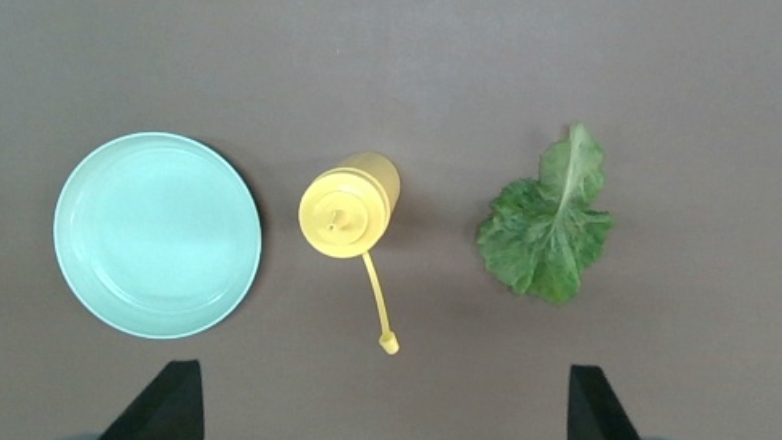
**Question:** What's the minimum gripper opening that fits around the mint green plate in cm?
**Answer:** 19.7

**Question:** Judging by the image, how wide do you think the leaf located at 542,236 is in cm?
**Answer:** 14.1

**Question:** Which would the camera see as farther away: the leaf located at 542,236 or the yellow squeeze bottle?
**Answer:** leaf

